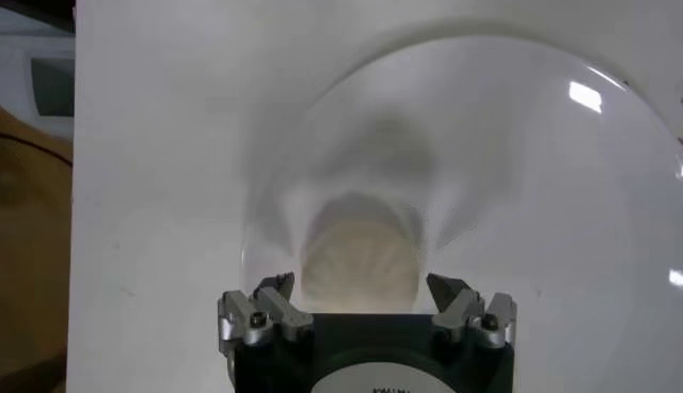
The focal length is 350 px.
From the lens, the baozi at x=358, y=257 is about 22.5 centimetres away.
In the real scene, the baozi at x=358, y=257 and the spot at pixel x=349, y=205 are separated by 4.1 centimetres, point to point.
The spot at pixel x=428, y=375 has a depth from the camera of 12.4 centimetres.
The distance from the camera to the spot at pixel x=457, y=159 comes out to 24.9 centimetres.
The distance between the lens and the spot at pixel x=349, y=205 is 24.9 centimetres.
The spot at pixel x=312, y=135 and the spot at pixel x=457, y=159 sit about 10.4 centimetres from each other.
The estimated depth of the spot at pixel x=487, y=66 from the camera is 23.0 centimetres.
